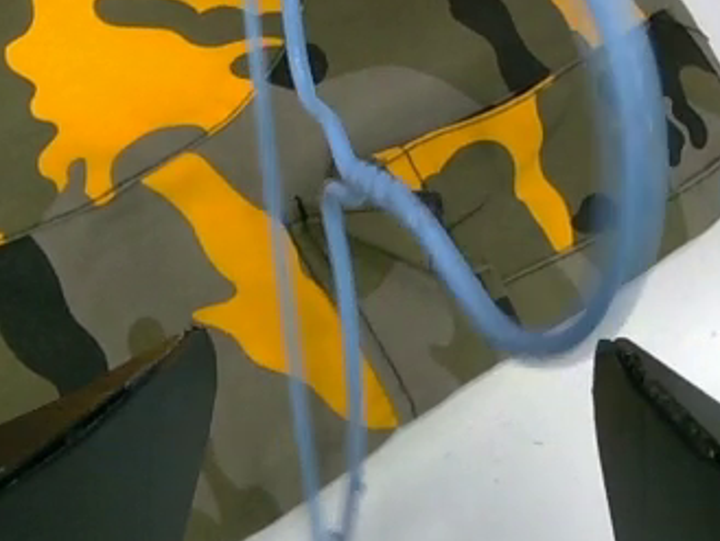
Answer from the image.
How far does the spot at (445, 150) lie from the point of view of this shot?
14 inches

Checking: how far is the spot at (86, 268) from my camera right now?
12 inches

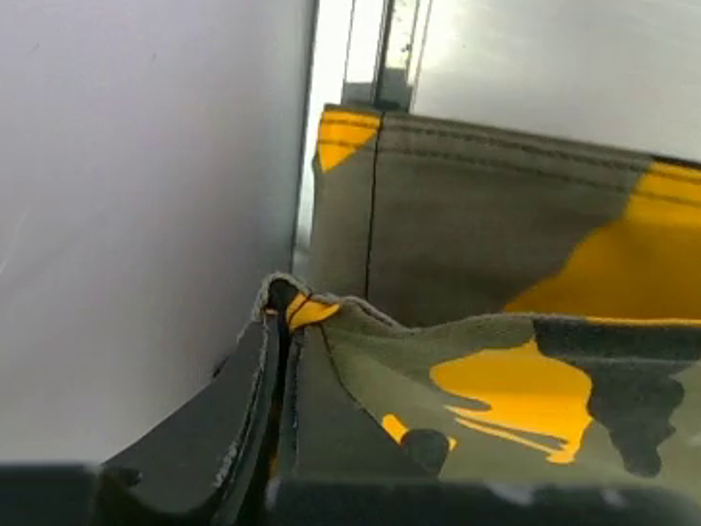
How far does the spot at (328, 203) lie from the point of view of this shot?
9 inches

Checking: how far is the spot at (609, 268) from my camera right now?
8 inches

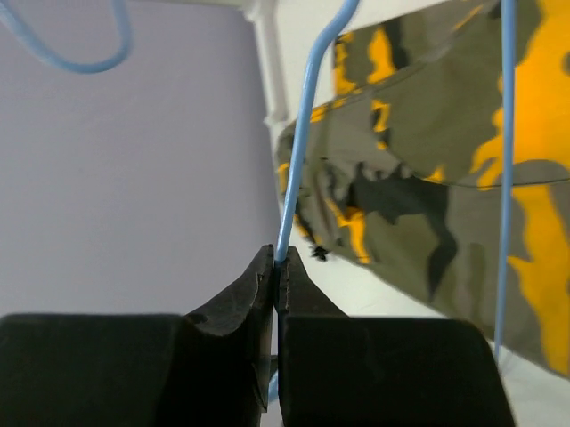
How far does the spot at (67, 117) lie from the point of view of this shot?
20 inches

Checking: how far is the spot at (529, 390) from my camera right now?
10 inches

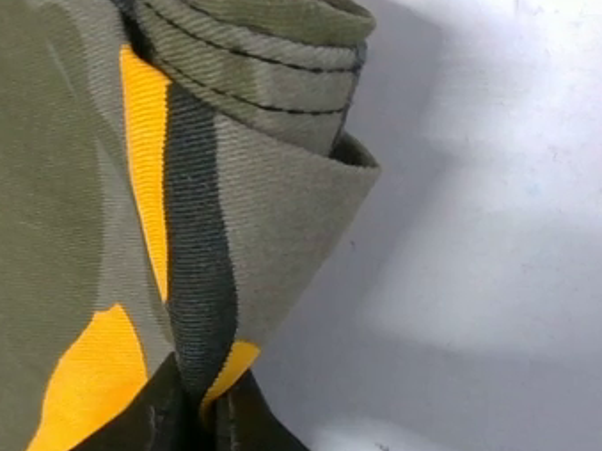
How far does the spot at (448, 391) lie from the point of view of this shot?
5 inches

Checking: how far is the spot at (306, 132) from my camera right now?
4 inches

